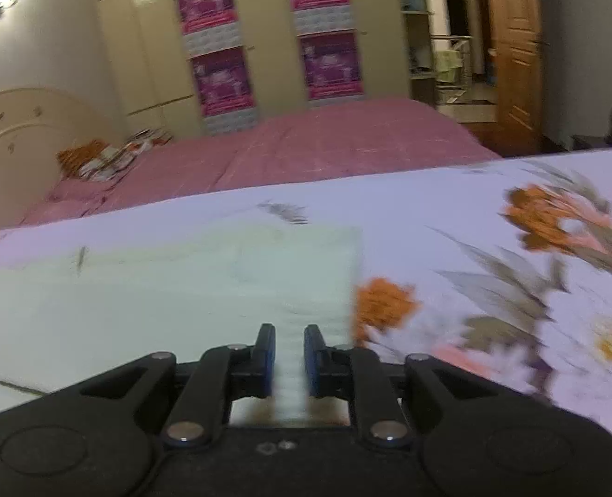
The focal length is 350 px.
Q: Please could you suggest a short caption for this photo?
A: Gripper above a pale cloth in a bedroom
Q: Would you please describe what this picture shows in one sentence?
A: A black gripper is held over a pale cloth lying on a white floral-patterned surface, with a pink-covered bed, cream cupboard doors and an open wooden door in the background.
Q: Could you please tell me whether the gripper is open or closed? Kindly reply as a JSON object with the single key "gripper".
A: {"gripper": "open"}
Q: How far does the camera sit from the spot at (534, 18)? Give it in feet. Number only.
A: 5.4
